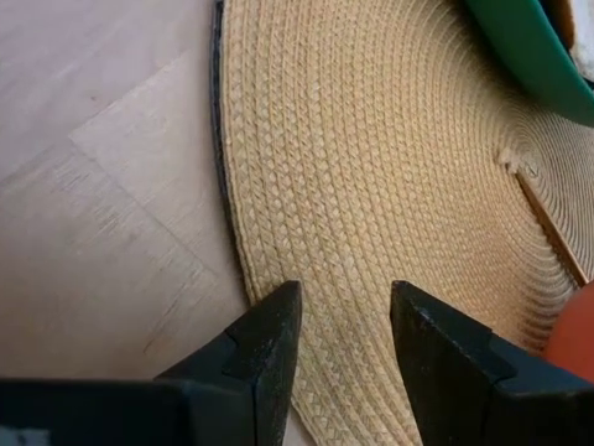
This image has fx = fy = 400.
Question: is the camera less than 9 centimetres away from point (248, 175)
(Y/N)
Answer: N

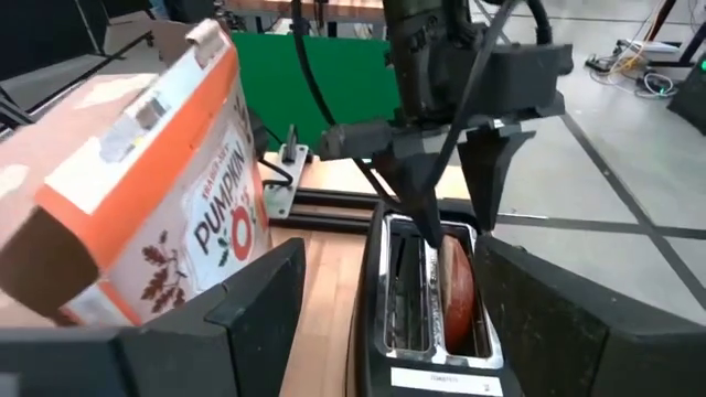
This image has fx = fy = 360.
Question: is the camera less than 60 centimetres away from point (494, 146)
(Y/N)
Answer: Y

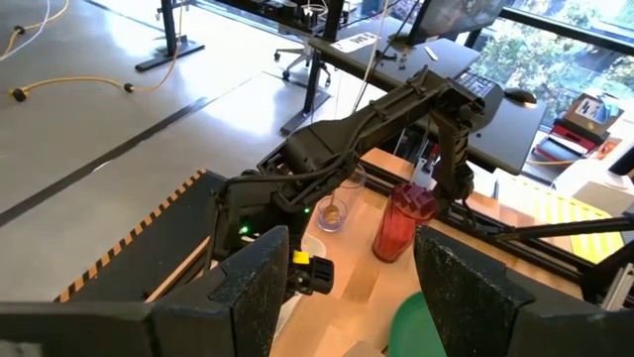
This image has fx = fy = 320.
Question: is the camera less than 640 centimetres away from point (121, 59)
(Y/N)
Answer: Y

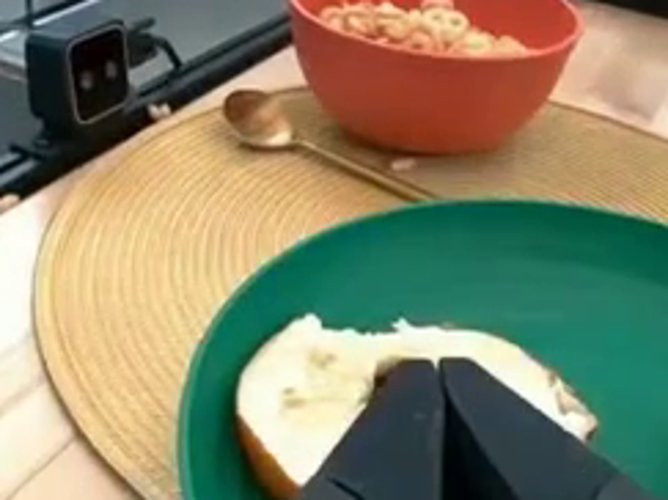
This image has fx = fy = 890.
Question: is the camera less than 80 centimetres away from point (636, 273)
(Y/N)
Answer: Y

